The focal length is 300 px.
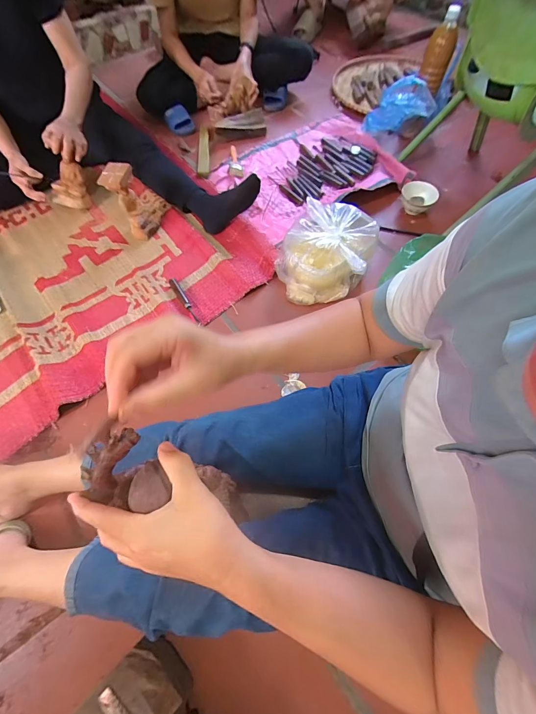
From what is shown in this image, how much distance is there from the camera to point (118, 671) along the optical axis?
1.440 ft

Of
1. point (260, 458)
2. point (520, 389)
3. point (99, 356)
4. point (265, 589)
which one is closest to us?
point (520, 389)

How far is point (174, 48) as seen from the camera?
43.41 inches

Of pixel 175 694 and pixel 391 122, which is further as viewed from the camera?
pixel 391 122

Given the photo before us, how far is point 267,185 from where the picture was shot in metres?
1.003

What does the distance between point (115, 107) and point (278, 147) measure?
69.5 centimetres

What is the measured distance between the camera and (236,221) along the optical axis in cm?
91.2

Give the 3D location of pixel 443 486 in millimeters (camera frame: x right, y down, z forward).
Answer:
(152, 112, 263)

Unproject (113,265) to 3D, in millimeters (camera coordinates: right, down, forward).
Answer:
(-458, -272, 898)

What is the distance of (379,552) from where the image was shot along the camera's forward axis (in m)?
0.387

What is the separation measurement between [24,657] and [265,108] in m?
1.673

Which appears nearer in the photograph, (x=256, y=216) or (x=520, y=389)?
(x=520, y=389)

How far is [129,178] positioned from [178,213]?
0.169m

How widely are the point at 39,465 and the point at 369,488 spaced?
0.587 metres

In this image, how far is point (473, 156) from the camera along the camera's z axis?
1036 mm

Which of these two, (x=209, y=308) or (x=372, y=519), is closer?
(x=372, y=519)

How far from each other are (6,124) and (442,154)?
1407 mm

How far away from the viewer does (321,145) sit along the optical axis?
107.7 centimetres

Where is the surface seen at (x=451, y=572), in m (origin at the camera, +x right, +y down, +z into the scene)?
(0.143, 0.169, 0.237)

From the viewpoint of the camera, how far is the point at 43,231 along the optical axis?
964 mm

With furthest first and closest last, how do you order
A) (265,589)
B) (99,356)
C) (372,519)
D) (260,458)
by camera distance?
(99,356) > (260,458) > (372,519) > (265,589)

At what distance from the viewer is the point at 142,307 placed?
2.717 ft

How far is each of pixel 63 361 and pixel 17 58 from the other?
0.924 meters
